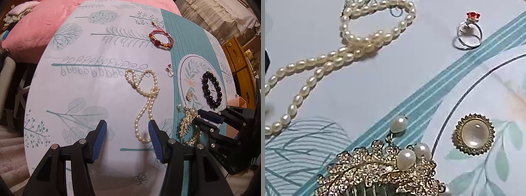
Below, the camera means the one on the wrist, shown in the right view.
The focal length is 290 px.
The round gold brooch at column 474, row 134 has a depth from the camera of 5.6in.
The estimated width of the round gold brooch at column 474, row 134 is 0.8in.
